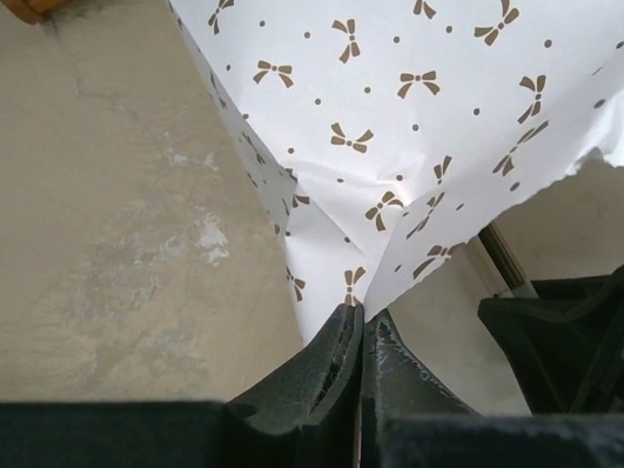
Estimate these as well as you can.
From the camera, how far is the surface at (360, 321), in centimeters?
I'd estimate 13.0 cm.
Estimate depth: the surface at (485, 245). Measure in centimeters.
Around 32.5 cm.
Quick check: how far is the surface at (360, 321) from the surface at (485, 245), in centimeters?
Estimated: 22.1 cm.
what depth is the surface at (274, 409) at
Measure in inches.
2.9 in from the camera.
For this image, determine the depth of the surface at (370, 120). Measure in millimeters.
178 mm.
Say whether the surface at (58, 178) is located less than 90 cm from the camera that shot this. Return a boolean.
true
